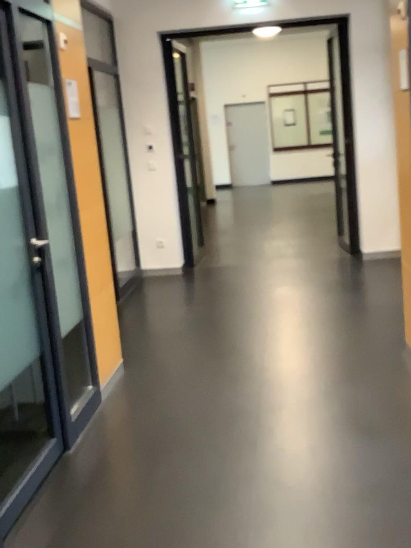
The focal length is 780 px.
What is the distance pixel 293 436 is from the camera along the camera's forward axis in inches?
143

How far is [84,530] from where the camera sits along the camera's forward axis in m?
2.99

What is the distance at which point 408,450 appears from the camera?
11.0ft

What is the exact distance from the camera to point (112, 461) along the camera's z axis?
11.8 ft

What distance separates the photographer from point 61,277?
160 inches

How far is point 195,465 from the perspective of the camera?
3.44 meters

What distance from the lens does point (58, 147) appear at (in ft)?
13.5

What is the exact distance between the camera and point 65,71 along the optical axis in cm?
415

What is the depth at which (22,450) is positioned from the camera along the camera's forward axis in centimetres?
343
